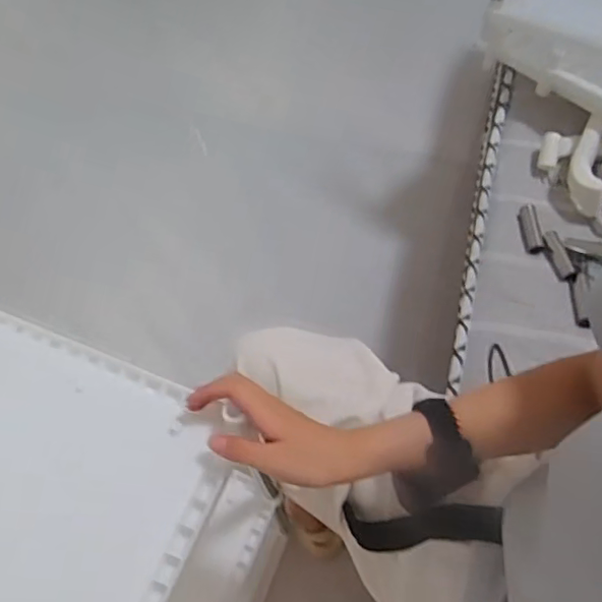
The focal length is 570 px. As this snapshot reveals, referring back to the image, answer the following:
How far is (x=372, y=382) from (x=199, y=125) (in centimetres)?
110.9

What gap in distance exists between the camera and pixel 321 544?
3.167 ft

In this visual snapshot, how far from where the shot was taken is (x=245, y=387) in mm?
448

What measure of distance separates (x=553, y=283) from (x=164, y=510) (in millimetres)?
591

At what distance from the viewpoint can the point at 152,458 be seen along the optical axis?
62.8 centimetres

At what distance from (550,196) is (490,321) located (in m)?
0.250

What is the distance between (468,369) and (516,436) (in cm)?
31.1

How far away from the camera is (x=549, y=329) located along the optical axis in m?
0.769

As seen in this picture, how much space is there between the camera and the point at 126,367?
499 millimetres

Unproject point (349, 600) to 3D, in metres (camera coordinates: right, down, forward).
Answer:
(0.086, 0.536, 1.037)

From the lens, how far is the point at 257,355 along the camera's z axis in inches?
27.13

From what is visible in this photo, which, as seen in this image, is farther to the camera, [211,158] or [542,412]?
[211,158]

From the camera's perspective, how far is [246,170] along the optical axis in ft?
5.253

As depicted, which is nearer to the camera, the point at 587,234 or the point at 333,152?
the point at 587,234

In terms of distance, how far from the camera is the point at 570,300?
31.16 inches

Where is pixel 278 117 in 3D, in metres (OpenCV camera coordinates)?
(-0.062, -0.495, 1.536)

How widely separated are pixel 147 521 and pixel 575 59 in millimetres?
857

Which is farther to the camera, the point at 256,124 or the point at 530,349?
the point at 256,124

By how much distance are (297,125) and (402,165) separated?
11.98 inches

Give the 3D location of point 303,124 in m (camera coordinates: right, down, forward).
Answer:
(0.007, -0.475, 1.534)

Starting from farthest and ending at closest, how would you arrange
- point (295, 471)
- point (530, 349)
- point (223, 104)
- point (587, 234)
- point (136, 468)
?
point (223, 104)
point (587, 234)
point (530, 349)
point (136, 468)
point (295, 471)

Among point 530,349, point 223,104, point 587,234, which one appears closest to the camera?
point 530,349

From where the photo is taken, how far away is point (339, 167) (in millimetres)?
1568
